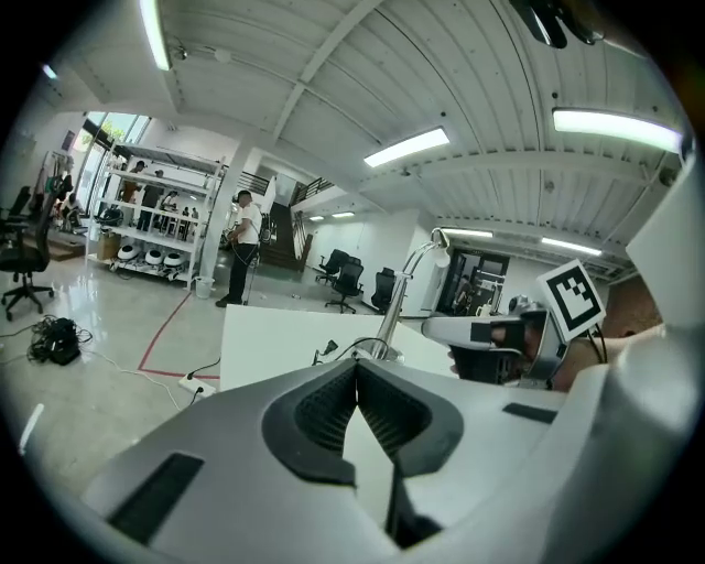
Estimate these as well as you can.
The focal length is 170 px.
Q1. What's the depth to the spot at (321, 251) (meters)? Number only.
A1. 5.74

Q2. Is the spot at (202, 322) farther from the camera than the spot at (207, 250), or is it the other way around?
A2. spot at (207, 250)

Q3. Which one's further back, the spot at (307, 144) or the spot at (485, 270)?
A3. spot at (485, 270)

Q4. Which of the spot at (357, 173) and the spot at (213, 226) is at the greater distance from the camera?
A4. spot at (357, 173)

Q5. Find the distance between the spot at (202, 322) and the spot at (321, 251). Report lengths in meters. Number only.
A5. 4.63

